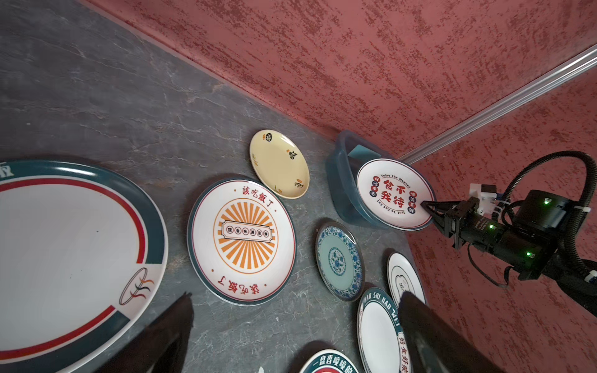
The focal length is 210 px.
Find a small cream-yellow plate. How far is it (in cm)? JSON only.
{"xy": [278, 162], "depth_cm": 45.5}
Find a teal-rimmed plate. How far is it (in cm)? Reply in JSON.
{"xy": [339, 255], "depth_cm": 45.6}
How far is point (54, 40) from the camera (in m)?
0.272
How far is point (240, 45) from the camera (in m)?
0.427
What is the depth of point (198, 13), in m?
0.375
